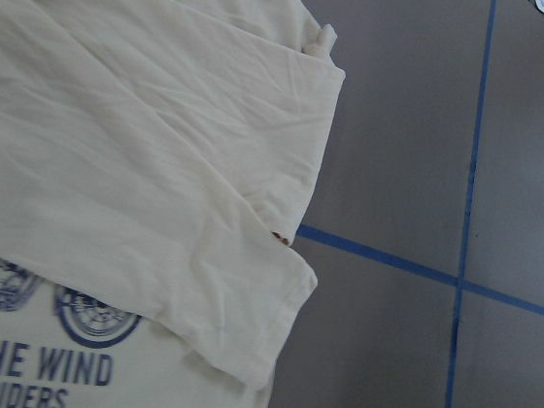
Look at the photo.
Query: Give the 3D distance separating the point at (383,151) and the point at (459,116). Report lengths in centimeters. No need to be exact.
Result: Approx. 13 cm.
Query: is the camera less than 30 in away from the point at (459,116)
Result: Yep.
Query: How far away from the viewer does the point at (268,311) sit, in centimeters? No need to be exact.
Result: Approx. 32 cm.
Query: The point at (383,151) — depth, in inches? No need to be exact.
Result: Approx. 16 in.
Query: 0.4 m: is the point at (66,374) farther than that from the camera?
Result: Nope.
